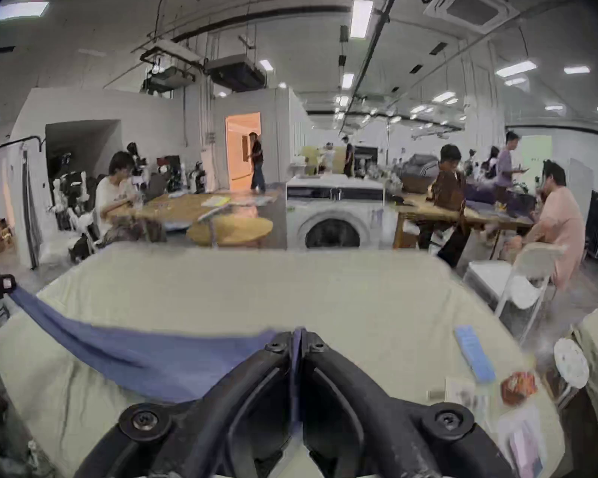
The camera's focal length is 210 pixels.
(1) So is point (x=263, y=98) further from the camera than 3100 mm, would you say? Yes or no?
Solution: Yes.
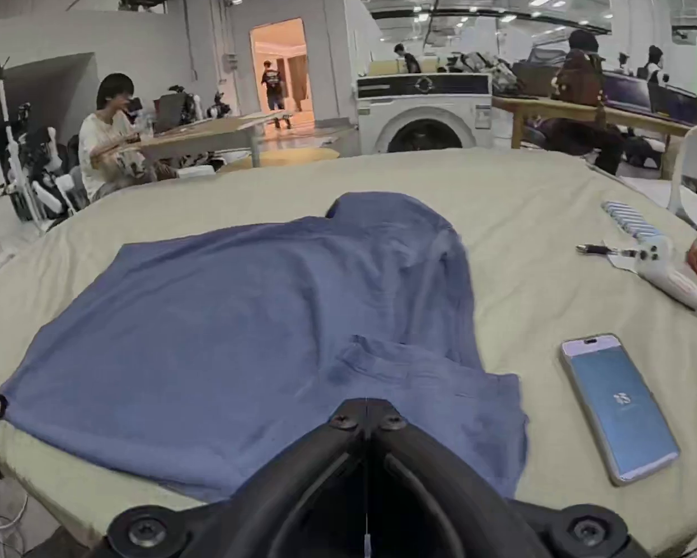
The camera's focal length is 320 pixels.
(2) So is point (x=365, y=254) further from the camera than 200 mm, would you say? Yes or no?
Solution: Yes.
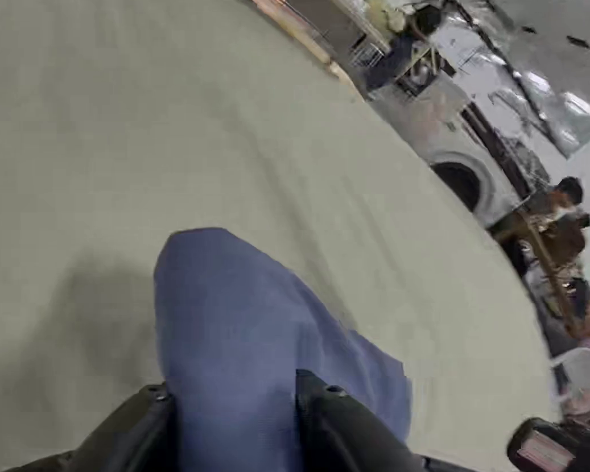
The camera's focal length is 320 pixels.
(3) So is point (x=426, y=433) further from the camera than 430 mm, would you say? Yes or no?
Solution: No.
